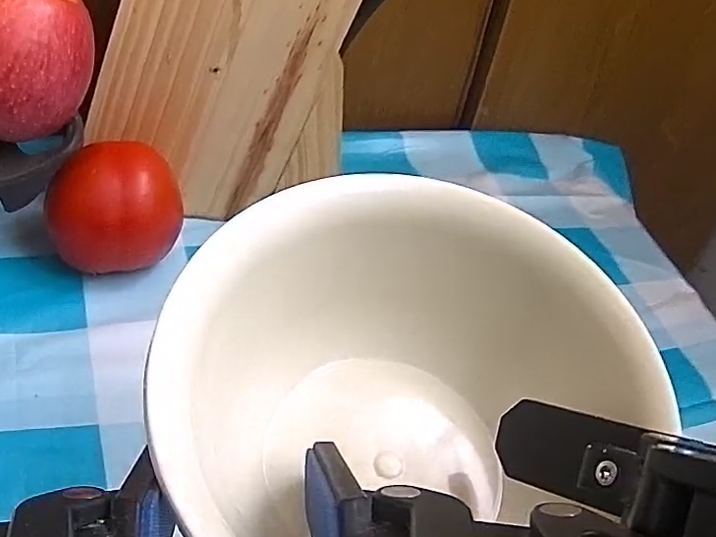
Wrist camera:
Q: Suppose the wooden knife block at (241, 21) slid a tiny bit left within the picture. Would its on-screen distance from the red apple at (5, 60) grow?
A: no
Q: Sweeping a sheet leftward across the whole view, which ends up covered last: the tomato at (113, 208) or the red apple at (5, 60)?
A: the red apple
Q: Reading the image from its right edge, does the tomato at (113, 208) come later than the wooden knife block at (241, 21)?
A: yes
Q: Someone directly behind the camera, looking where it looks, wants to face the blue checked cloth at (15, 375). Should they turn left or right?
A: left
